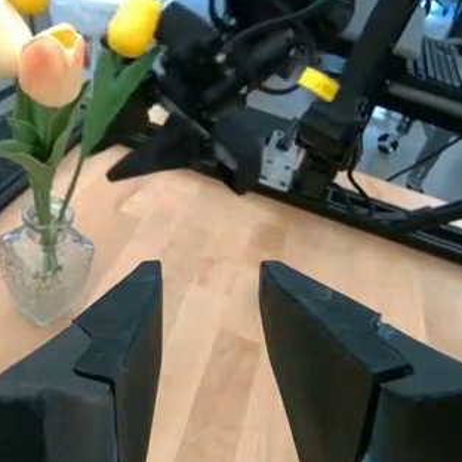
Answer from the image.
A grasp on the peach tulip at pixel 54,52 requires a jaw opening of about 3.1 cm.
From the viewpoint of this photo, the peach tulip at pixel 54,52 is 22.5 cm away.
